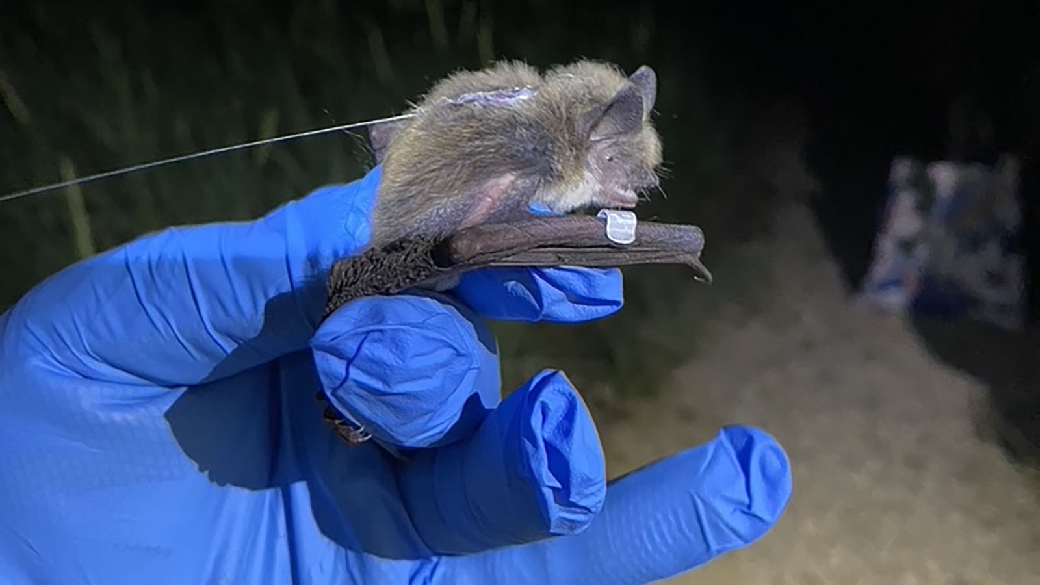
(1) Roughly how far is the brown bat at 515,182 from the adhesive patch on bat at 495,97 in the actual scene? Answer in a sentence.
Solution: The Euclidean distance from the brown bat at 515,182 to the adhesive patch on bat at 495,97 measures 1.3 centimeters.
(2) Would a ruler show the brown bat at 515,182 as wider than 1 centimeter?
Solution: yep
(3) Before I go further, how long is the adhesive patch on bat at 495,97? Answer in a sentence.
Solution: End to end, the adhesive patch on bat at 495,97 spans about 1.1 centimeters.
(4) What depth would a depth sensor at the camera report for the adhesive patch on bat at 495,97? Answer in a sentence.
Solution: The camera is separated from the adhesive patch on bat at 495,97 by 19.1 centimeters.
